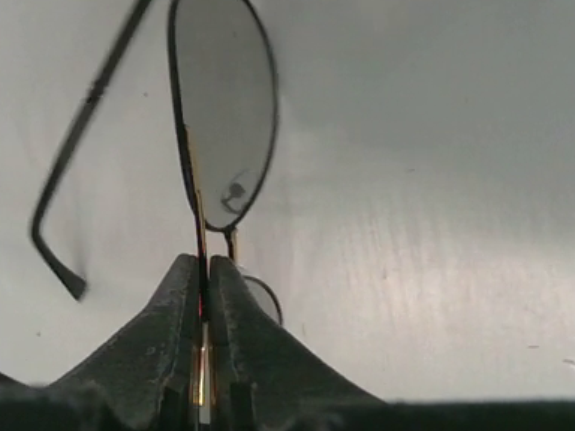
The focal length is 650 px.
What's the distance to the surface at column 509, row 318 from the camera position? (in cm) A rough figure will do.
The camera is 18 centimeters from the surface at column 509, row 318.
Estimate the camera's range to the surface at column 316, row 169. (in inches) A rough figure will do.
7 inches.
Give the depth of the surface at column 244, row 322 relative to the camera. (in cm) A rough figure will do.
Its depth is about 10 centimeters.
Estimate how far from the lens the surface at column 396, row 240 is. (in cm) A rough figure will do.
Approximately 19 centimeters.
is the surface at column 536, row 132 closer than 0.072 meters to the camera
No
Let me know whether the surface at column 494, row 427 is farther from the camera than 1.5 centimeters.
Yes
